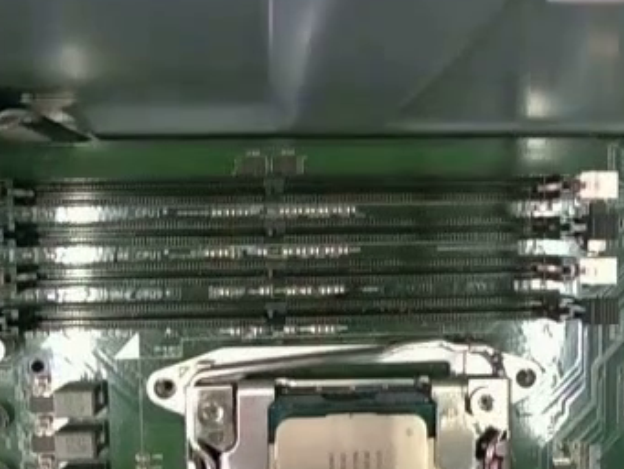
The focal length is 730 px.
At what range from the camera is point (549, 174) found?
0.190 metres

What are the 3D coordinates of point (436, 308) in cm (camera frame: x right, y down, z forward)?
(3.3, 2.0, 18.9)

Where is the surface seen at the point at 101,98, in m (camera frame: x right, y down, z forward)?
(-0.043, -0.028, 0.151)

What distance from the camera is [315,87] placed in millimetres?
134

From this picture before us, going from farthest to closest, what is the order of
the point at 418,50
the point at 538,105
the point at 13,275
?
the point at 13,275, the point at 538,105, the point at 418,50

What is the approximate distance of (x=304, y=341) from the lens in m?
0.188

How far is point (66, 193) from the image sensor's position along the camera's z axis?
0.602 ft

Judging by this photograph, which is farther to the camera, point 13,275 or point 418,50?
point 13,275

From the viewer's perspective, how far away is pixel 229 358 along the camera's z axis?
18.6cm

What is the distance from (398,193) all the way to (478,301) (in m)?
0.035

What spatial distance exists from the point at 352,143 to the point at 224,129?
3.3cm

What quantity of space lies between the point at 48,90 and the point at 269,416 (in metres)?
0.093

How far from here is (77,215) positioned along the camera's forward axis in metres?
0.184

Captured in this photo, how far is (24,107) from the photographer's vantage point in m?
0.162

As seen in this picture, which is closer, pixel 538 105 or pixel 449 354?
pixel 538 105

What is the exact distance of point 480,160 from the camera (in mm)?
190

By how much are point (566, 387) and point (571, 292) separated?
0.092 ft

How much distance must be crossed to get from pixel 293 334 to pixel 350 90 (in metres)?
0.075

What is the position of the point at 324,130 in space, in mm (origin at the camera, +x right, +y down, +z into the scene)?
(3, -25, 179)

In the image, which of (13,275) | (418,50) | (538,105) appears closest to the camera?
(418,50)

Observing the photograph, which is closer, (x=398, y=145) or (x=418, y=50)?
(x=418, y=50)

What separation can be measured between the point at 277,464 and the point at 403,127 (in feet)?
0.296

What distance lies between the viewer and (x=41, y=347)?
18.5 cm
